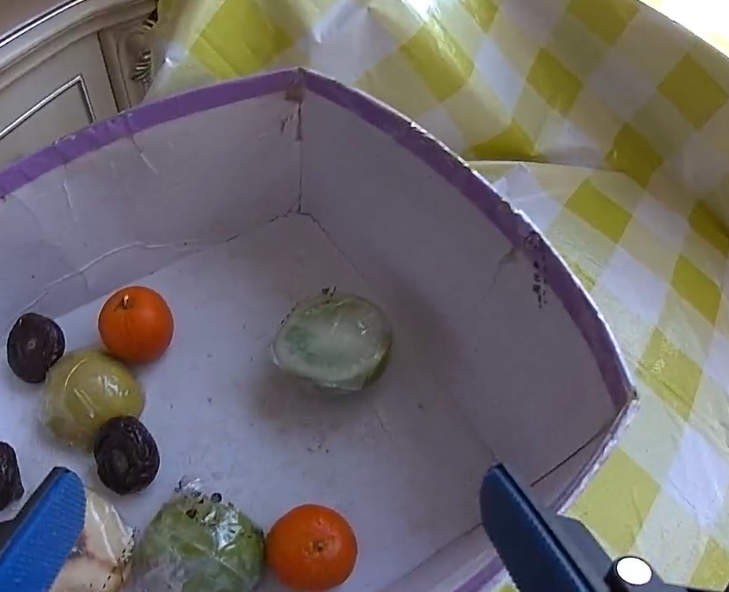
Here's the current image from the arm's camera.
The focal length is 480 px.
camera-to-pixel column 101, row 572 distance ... 0.170 m
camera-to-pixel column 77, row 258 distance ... 0.262 m
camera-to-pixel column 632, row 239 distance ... 0.386 m
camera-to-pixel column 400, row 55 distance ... 0.326 m
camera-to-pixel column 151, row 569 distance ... 0.180 m
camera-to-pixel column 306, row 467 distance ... 0.242 m
